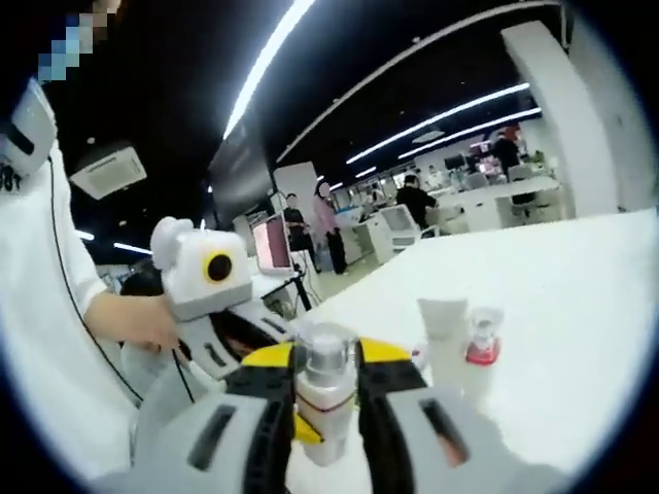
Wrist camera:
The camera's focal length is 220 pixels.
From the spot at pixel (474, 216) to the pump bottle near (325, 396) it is 96.9 inches.
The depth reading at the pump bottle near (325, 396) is 3.6 inches.
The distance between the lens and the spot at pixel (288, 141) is 151.6 inches.
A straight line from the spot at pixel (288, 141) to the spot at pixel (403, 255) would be 145.7 inches long.
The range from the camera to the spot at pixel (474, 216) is 76.0 inches.
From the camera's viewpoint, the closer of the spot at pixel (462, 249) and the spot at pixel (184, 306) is the spot at pixel (184, 306).
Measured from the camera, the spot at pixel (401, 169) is 193.6 inches away.
